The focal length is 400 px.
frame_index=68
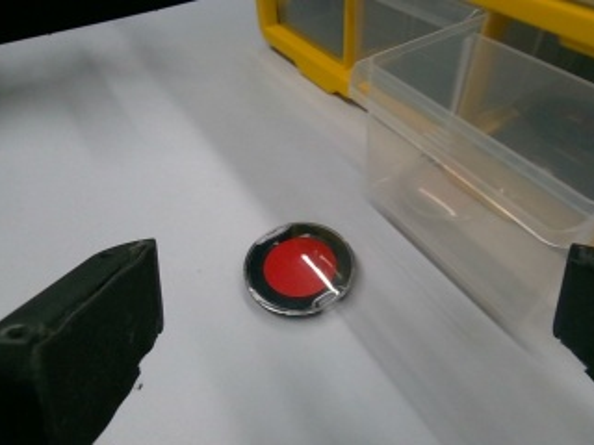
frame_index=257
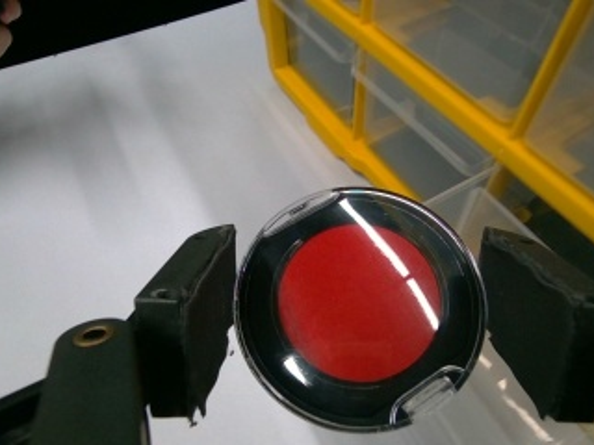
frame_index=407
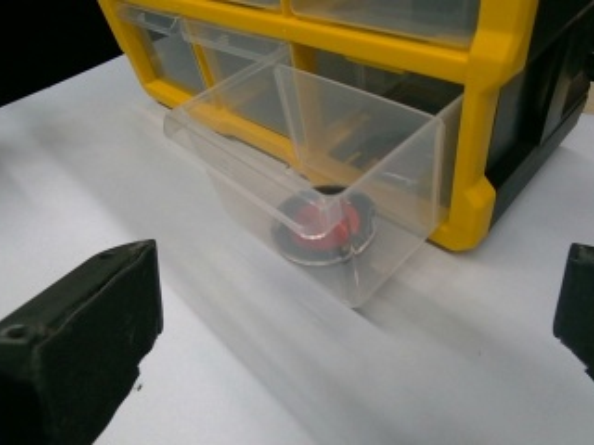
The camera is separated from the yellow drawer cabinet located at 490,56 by 15.1 centimetres.
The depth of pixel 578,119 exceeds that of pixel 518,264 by 5.2 centimetres.
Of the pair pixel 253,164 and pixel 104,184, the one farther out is pixel 104,184.
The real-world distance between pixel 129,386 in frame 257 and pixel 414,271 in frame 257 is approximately 5.6 centimetres.
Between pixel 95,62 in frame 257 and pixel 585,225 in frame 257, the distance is 48.9 centimetres.
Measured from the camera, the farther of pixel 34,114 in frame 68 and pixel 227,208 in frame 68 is pixel 34,114 in frame 68.
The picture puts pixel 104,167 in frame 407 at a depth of 38.2 centimetres.
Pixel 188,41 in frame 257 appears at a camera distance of 47.2 centimetres.
